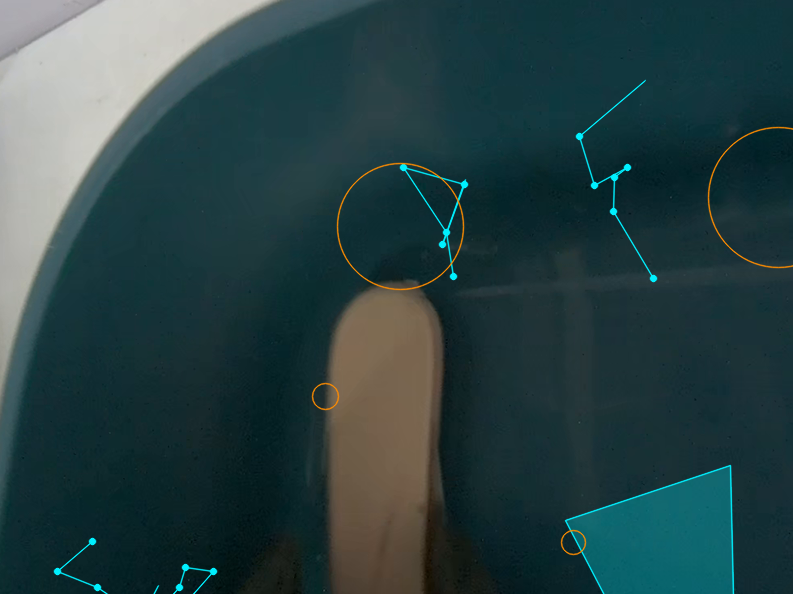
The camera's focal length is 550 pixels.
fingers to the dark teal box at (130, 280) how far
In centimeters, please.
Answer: 6.0
